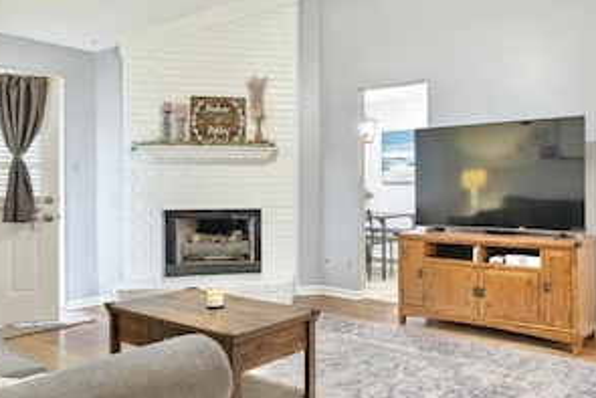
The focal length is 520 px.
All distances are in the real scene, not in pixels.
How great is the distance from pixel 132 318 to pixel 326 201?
9.59 feet

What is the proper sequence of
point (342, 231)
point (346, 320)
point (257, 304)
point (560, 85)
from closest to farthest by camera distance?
point (257, 304), point (560, 85), point (346, 320), point (342, 231)

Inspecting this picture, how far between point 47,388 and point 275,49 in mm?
4604

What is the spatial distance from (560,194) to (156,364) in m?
2.95

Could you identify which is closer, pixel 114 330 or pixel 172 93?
pixel 114 330

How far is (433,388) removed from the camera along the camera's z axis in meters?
2.75

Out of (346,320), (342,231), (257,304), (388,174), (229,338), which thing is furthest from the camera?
(388,174)

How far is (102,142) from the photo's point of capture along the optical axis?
5763 millimetres

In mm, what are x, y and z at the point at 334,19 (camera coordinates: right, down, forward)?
(410, -1788, 5281)

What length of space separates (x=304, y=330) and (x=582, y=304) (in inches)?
77.3

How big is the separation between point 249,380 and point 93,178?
3.56m

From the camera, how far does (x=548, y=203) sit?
338 centimetres

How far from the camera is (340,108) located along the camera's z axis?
5248mm

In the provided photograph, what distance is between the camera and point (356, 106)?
16.8 feet

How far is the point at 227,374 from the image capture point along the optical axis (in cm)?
140

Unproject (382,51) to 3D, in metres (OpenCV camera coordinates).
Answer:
(0.82, -1.38, 4.85)

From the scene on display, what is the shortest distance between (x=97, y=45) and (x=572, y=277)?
190 inches

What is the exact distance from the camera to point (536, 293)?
10.8ft

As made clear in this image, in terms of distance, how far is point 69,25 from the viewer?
518 centimetres

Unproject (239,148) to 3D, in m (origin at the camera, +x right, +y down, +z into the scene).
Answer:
(-0.49, -0.48, 5.27)

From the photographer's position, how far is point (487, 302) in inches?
140

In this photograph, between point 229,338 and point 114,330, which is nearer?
point 229,338
